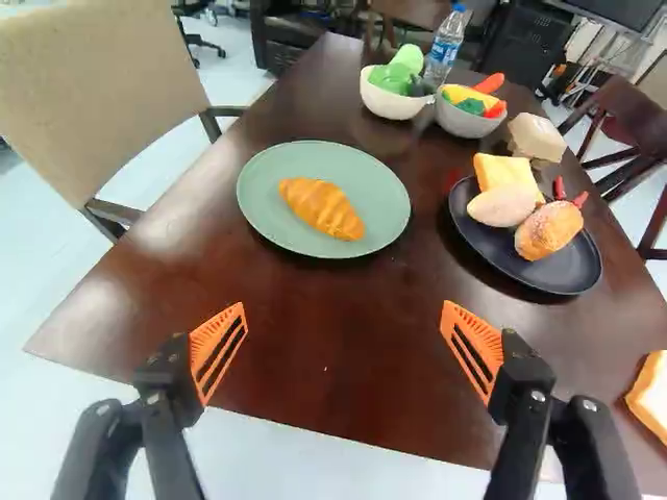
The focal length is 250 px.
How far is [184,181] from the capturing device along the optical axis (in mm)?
360

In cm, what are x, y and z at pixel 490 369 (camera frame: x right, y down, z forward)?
(7.2, 5.4, 12.1)

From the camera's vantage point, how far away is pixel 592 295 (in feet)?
1.193

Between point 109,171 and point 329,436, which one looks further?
point 109,171

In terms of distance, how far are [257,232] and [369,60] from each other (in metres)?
0.794

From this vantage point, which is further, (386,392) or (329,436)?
(386,392)

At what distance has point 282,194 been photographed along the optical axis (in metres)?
0.352

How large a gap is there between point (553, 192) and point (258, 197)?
587 mm

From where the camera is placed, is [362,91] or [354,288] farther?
[362,91]

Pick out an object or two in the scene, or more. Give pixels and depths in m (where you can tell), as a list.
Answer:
- golden croissant (321,207): 0.322 m
- dark plate (493,259): 0.366 m
- water bottle (445,44)
- round green plate (260,221): 0.325 m

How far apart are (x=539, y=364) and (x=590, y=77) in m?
4.700

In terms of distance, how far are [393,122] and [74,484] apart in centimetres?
67.2

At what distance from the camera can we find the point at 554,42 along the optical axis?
7.316 feet

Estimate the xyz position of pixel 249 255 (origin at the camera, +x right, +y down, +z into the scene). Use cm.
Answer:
(-11.6, -0.4, 30.6)

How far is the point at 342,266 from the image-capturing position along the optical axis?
0.320m

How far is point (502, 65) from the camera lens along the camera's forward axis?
2465mm

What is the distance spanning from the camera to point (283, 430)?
9.02 inches

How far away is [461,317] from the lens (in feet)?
0.512
